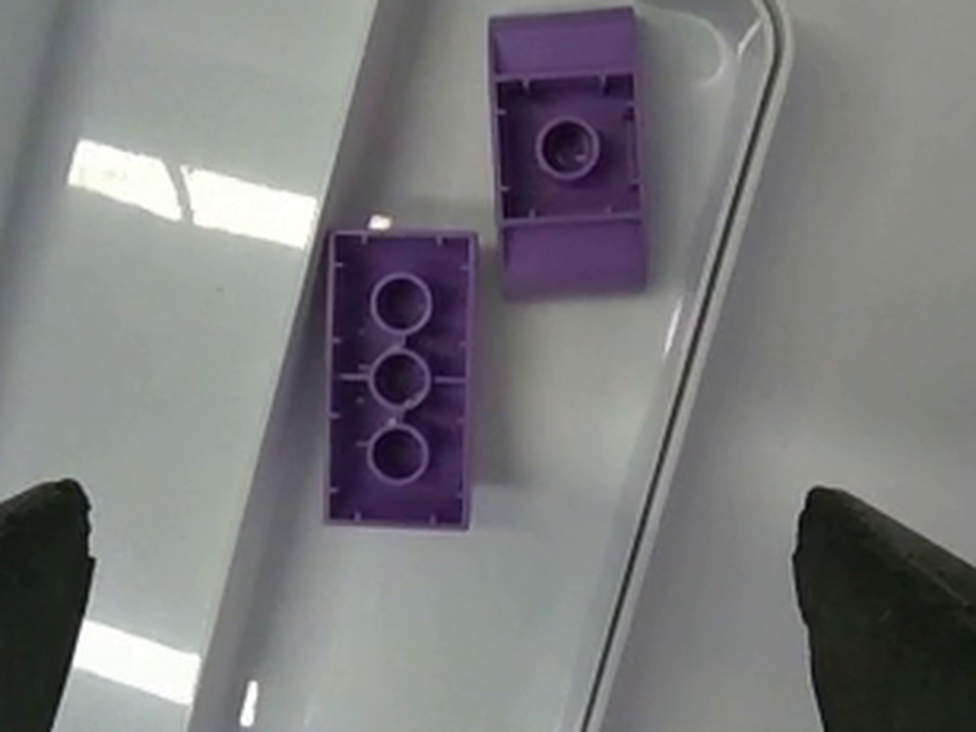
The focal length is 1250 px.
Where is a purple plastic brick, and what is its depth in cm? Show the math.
Position in the image: (404, 286)
Endpoints: (402, 232), (402, 524)
Apparent size = 524 − 232 = 292 px
True size ≈ 6.2 cm
Distance = focal length × true size / apparent size = 1250 × 6.2 / 292 = 26.5 cm
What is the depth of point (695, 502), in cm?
29.0
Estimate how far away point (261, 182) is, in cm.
28.8
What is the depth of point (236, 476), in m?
0.292
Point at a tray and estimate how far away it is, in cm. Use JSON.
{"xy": [128, 49], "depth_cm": 28.9}
